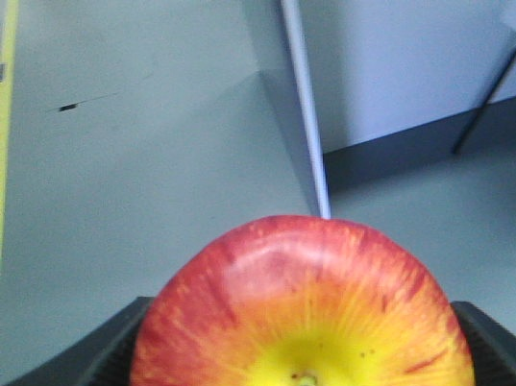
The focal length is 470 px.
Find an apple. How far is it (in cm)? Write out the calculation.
Location: (304, 341)
Opposite edges: (137, 338), (464, 338)
Size in the image = 464 - 137 = 327 px
Actual size ~ 6.9 cm
Distance from the camera = focal length * actual size / size in the image = 470 * 6.9 / 327 = 9.9 cm
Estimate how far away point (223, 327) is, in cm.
9.5
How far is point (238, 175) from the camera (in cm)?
152.3
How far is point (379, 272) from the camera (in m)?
0.101
